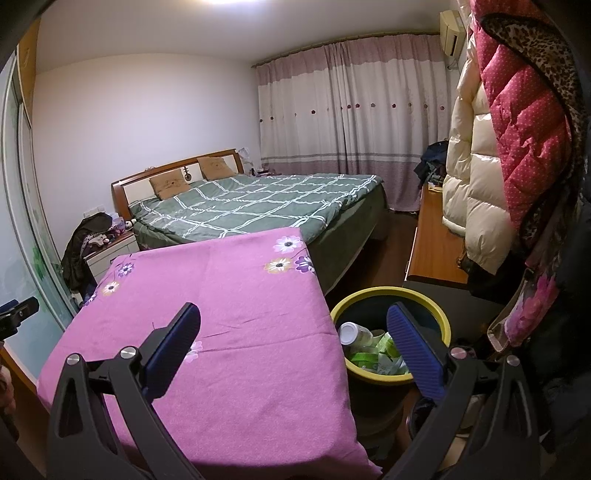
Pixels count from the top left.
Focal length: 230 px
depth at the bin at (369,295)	455 mm
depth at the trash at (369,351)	389 mm
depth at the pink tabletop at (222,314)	377 mm
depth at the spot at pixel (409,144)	2456 mm
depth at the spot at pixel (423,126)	2280 mm
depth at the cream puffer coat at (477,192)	326 mm
